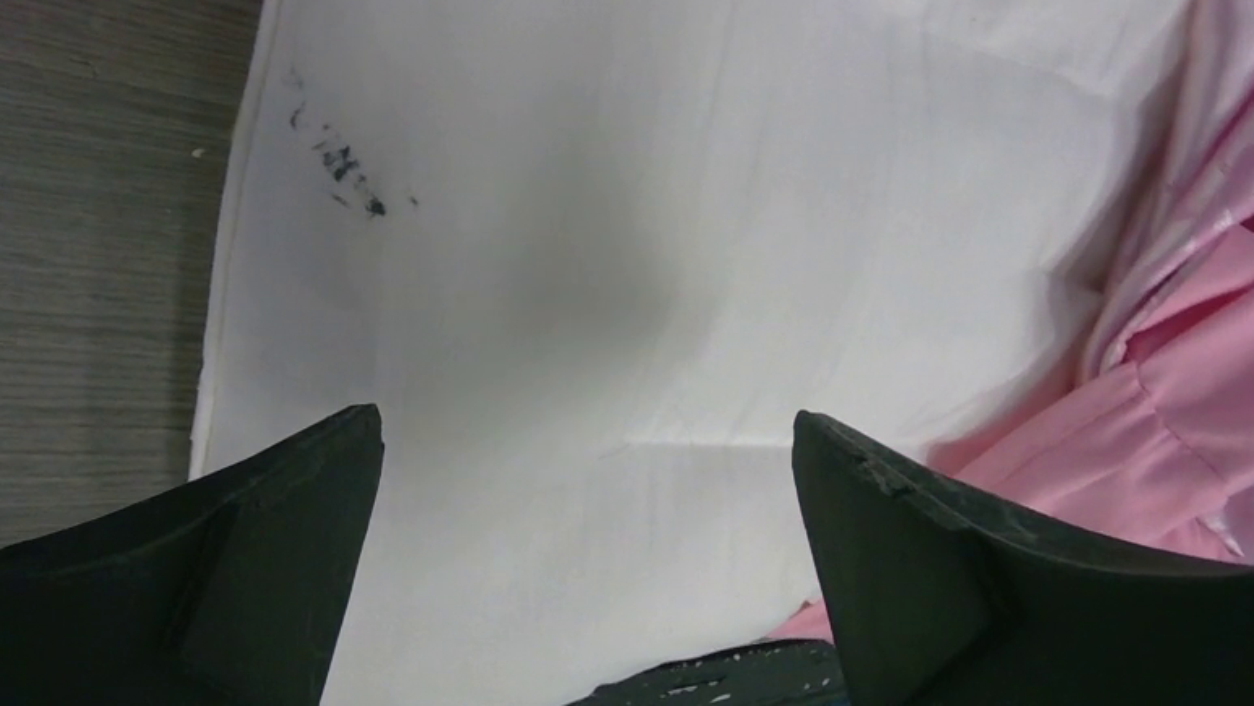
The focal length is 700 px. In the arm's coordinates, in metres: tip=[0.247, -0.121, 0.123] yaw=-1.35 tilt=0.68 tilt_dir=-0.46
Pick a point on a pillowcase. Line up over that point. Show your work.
Pillowcase: at (1191, 387)
Going straight down, the gripper lands at: (536, 378)
Gap right in the image: about 0.191 m
Gap up in the image: about -0.018 m
Image right, in the arm's axes = (cos(yaw), sin(yaw)) = (cos(-1.35), sin(-1.35)) = (0.219, -0.976)
Image up, in the arm's axes = (-sin(yaw), cos(yaw)) = (0.976, 0.219)
Move = gap right * image right + gap up * image up = 0.191 * (0.219, -0.976) + (-0.018) * (0.976, 0.219) = (0.024, -0.190) m
Goal = tip + move = (0.247, -0.121) + (0.024, -0.190) = (0.271, -0.311) m
Length of the move = sqrt(0.024^2 + (-0.190)^2) = 0.192 m
Lined up before the move (within 0.02 m)? 0.192 >= 0.02, so no
